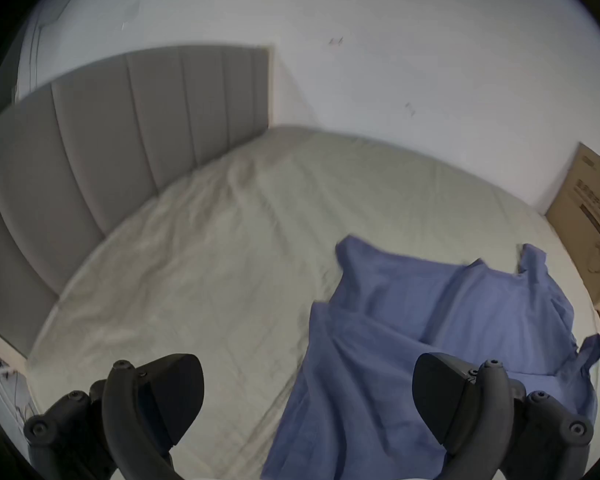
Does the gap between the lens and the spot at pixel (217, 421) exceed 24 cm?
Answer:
no
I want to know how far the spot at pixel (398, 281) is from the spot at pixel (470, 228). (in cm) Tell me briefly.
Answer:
About 27.9 cm apart.
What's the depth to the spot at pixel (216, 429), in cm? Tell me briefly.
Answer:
12.6 cm.
